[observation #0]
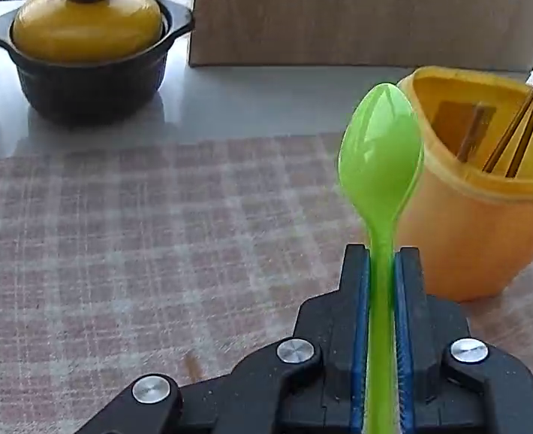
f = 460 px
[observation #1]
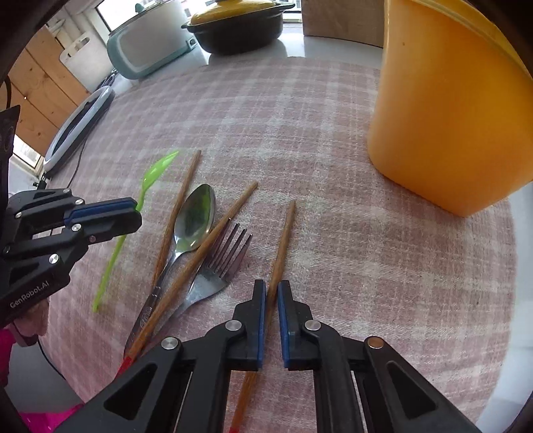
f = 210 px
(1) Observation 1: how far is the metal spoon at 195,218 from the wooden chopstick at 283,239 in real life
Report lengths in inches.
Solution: 2.6 in.
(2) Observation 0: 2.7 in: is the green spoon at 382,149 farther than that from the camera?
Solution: Yes.
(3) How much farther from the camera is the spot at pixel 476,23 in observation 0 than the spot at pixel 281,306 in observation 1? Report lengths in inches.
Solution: 18.2 in.
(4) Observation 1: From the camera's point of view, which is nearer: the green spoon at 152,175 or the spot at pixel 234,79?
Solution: The green spoon at 152,175.
